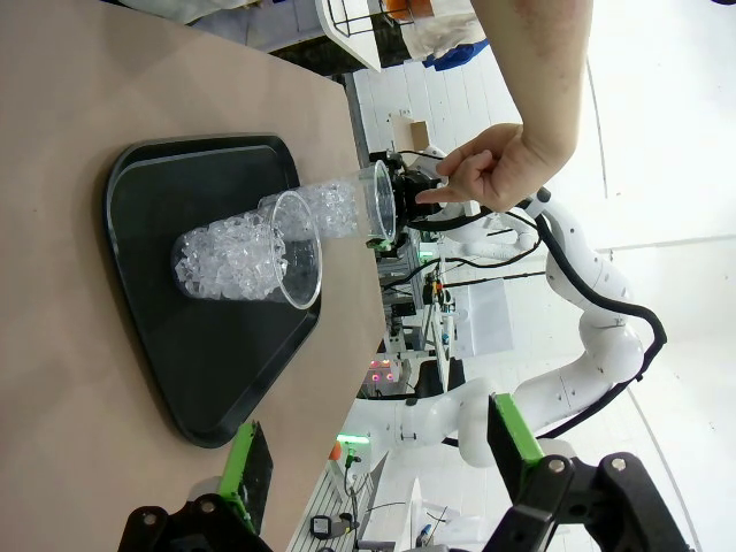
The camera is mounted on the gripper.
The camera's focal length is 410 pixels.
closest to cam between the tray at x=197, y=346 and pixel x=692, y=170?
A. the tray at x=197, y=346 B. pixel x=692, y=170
A.

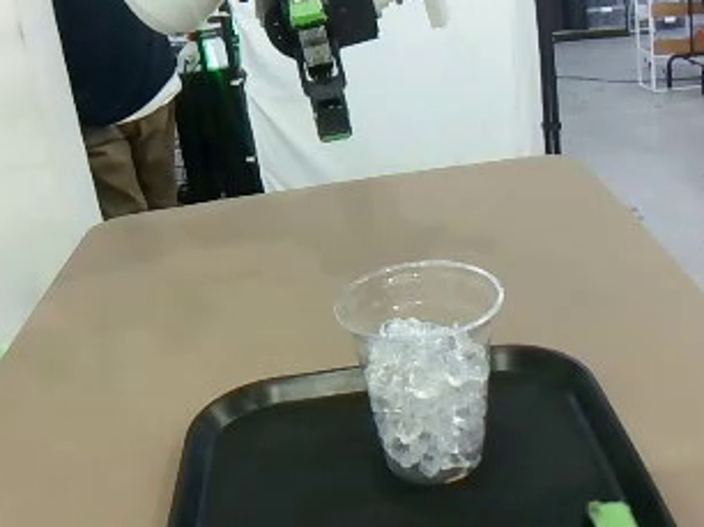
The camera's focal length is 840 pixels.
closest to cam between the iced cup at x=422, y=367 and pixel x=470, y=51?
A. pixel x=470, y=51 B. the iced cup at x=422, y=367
B.

